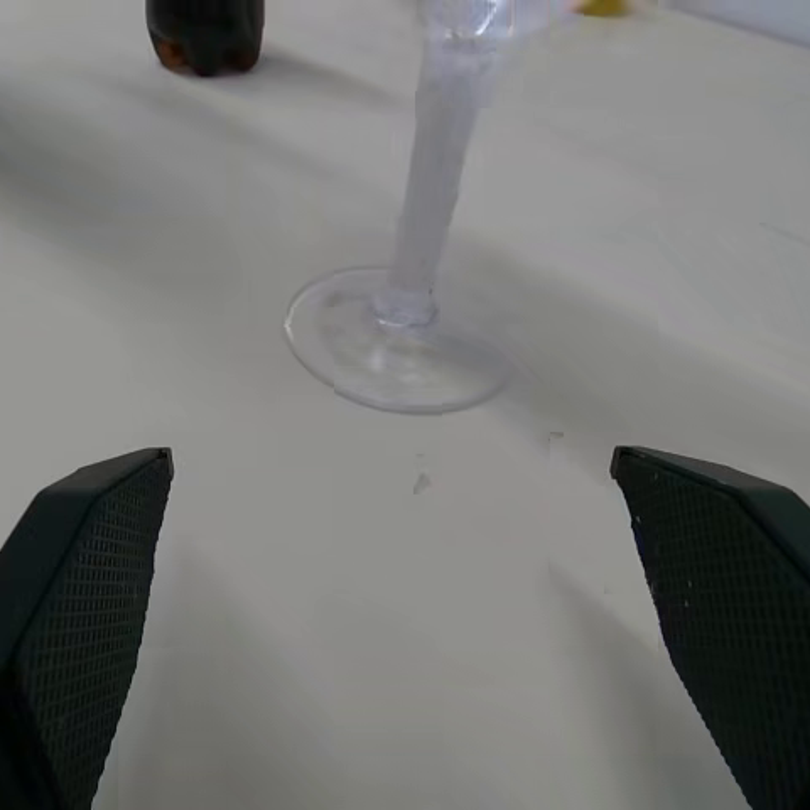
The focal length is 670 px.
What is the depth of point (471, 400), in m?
0.204
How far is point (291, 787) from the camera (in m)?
0.107
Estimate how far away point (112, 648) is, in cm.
7.5
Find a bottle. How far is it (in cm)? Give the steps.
Pixel: (208, 37)
Edges: (151, 37), (260, 37)
Apparent span = 260 - 151 = 109 px
Physical span ≈ 5.9 cm
Depth = focal length · physical span / apparent span = 670 · 5.9 / 109 = 36.3 cm
